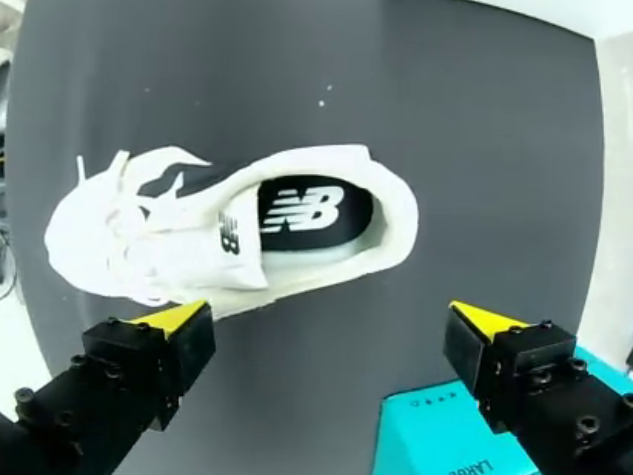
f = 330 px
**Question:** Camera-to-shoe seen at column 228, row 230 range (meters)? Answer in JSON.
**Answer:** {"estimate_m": 0.16}

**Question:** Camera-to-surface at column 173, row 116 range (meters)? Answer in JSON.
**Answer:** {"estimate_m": 0.24}

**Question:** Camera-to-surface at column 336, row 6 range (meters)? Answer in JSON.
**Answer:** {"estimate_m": 0.23}

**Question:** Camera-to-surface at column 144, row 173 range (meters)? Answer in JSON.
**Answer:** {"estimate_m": 0.20}

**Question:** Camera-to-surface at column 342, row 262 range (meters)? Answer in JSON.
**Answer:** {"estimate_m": 0.19}

